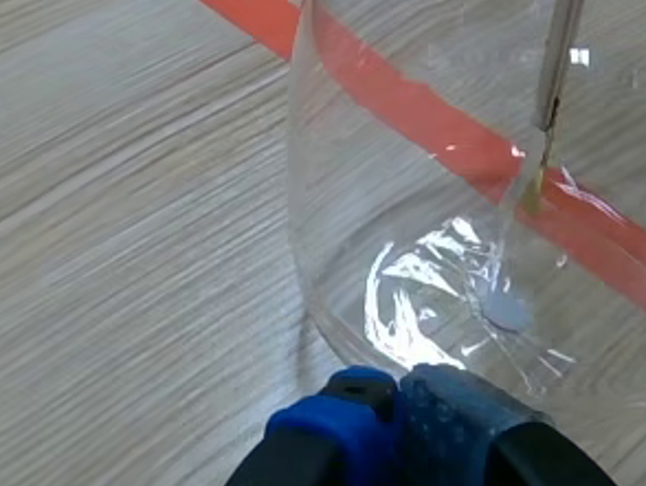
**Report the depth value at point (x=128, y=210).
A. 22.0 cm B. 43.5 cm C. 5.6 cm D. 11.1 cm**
A

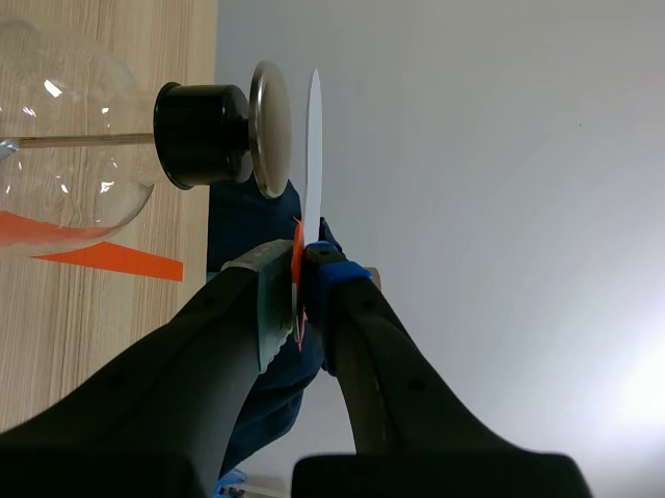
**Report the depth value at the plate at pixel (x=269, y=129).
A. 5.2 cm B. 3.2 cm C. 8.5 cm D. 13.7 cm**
D

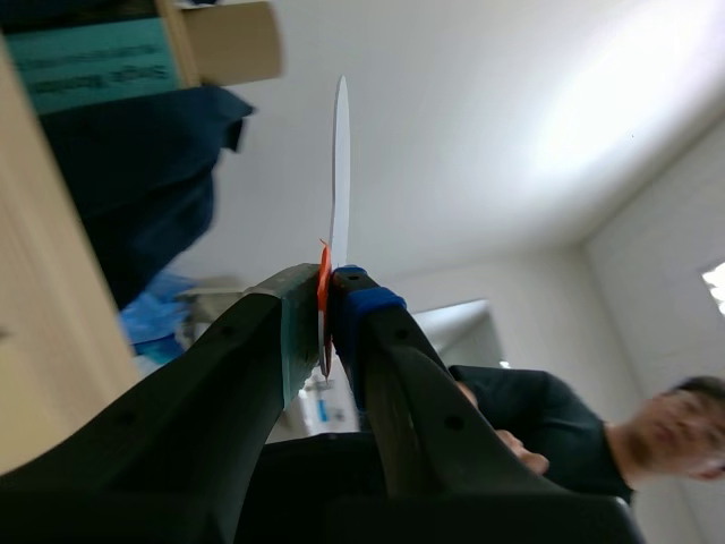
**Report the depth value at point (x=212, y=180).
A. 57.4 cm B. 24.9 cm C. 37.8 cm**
A

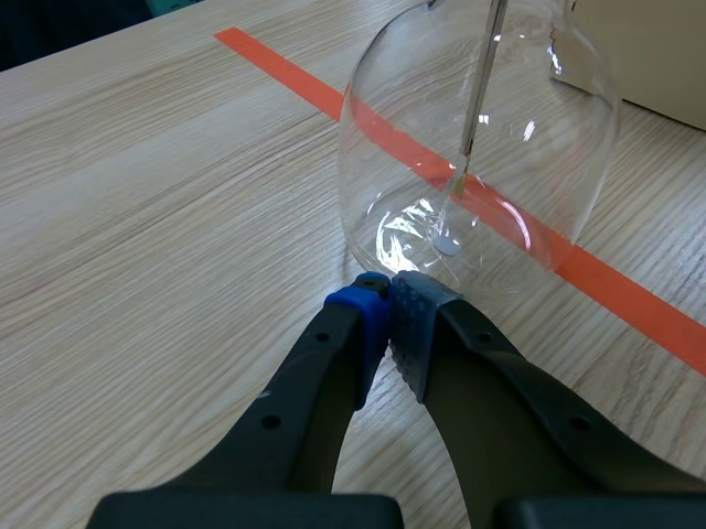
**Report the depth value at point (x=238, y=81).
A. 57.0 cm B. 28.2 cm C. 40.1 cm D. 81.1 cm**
B

